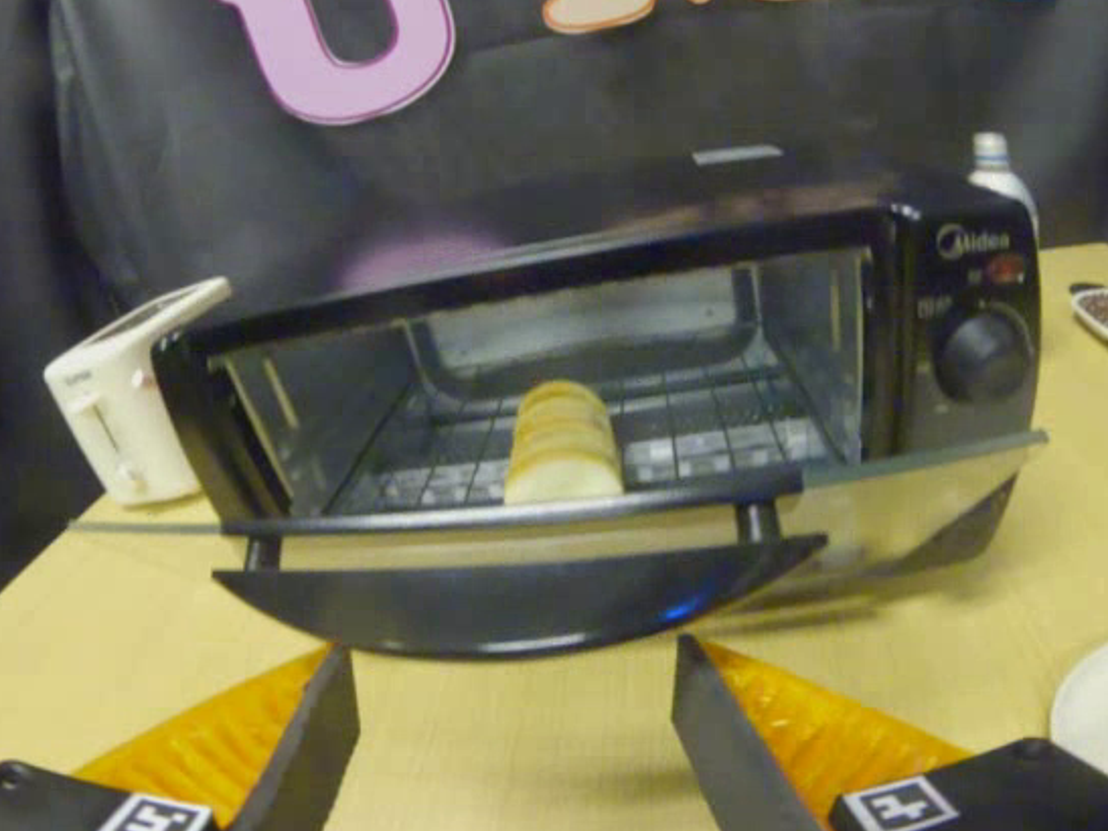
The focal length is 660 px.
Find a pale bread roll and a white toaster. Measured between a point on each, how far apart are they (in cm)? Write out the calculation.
Pale bread roll: pixel (564, 442), depth ~ 28.3 cm
White toaster: pixel (128, 398), depth ~ 49.5 cm
Gap across the image ~ 35.4 cm
Depth gap = 49.5 - 28.3 = 21.2 cm
Distance = sqrt(gap across the image**2 + depth gap**2) = sqrt(35.4**2 + 21.2**2) = 41.3 cm
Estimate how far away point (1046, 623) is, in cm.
22.3
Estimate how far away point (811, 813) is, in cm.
6.8
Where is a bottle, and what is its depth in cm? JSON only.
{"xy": [997, 169], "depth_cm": 35.7}
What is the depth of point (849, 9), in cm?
51.5
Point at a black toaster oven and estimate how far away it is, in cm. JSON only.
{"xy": [626, 367], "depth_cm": 45.7}
